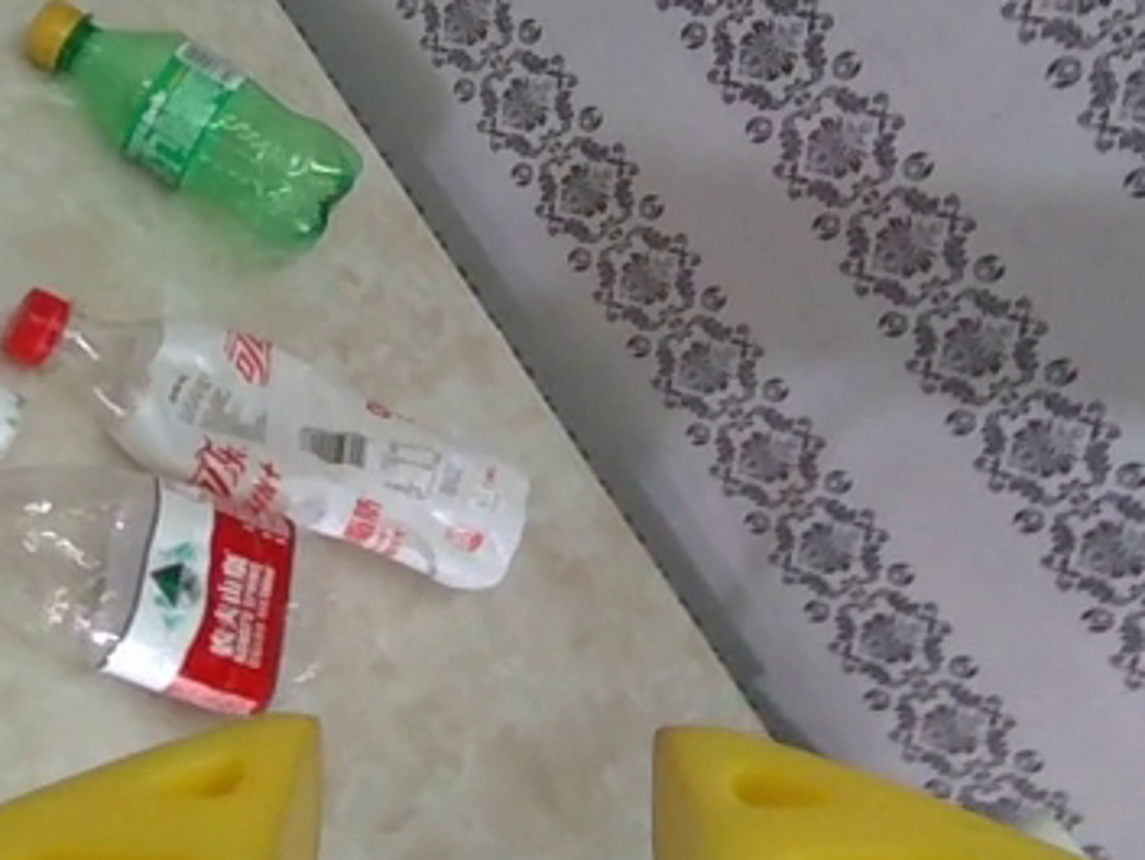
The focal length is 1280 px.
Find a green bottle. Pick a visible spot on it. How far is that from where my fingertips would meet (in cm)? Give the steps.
Where the fingertips would meet: at (485, 781), depth: about 9.4 cm
Green bottle: at (160, 95), depth: about 56.6 cm
Ahead = object depth - fingertip depth = 56.6 - 9.4 = 47.2 cm
Right of the fingertips: about -14.0 cm
Down from the fingertips: about -13.2 cm
Straight-line distance = sqrt(ahead^2 + right^2 + down^2) = sqrt(47.2^2 + (-14.0)^2 + (-13.2)^2) = 51.0 cm
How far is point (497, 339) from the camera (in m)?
0.720
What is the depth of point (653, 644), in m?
0.680
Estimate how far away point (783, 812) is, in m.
0.076
